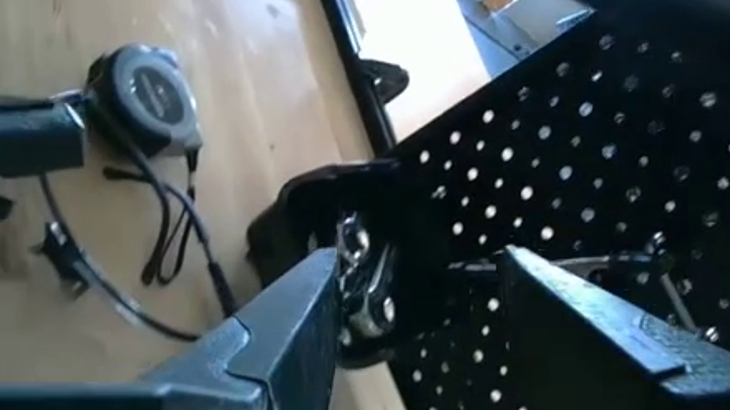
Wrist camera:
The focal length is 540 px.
> Out of the surface at x=47, y=366 and the surface at x=586, y=253, which one is the farther away?
the surface at x=586, y=253
> I need to know which of the surface at x=199, y=112 and the surface at x=143, y=263 is farther from the camera.
the surface at x=199, y=112
> Where along the depth axis is the round tape measure seen at x=145, y=88, counting from the camera (m)? A rough figure will do.
0.30 m
> how far apart the surface at x=47, y=366 and the round tape measure seen at x=145, y=88
Report lengths in m. A rough figure will do.
0.15 m
> Let me know the depth of the surface at x=375, y=24. Report lengths in m. A rough figure will do.
0.77 m
> Straight-line distance, the surface at x=586, y=253 to the surface at x=143, y=263 (m)? A rough figure will do.
0.24 m
> By how much does the camera's distance to the surface at x=606, y=208 exceed its distance to the surface at x=307, y=352 (m)? A rough figure will do.
0.21 m
